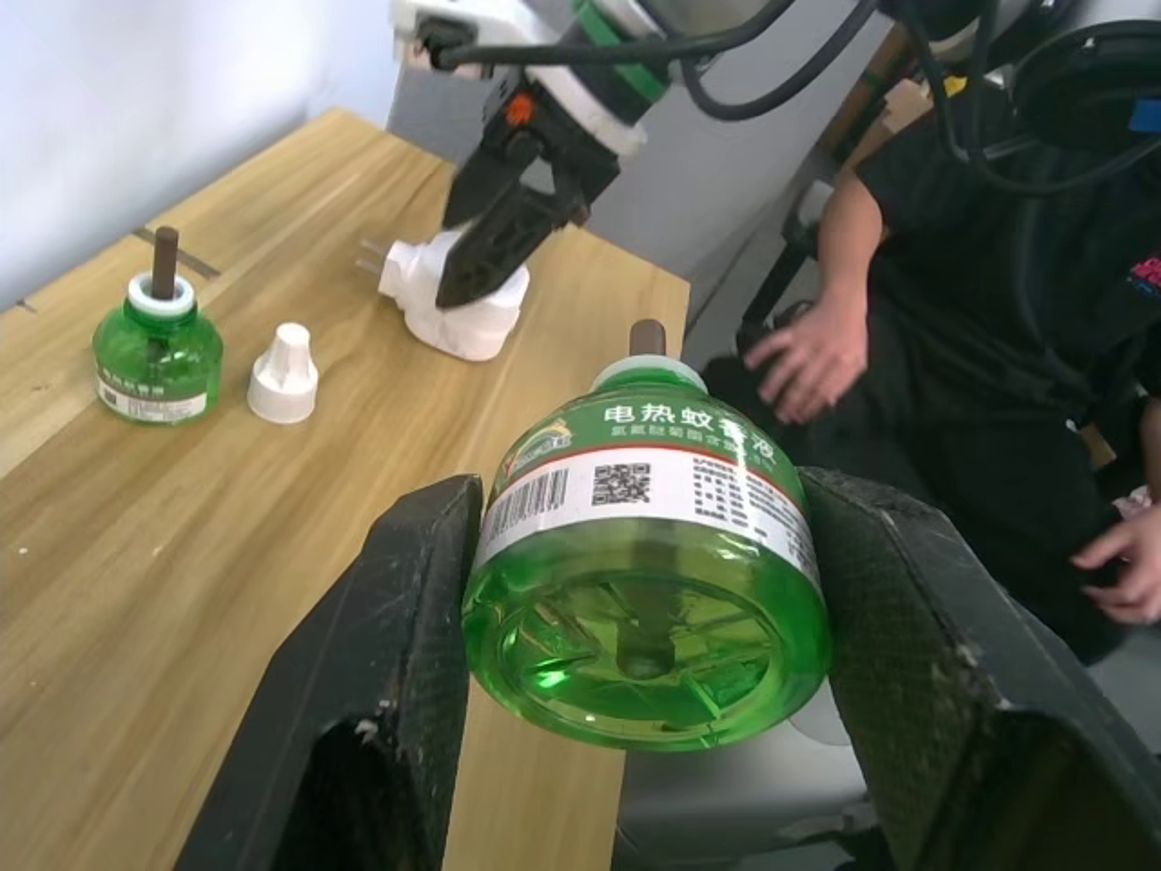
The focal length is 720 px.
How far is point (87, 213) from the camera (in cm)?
32.6
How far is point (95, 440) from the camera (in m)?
0.261
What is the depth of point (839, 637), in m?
0.081
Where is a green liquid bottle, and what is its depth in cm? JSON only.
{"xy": [644, 547], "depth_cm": 7.1}
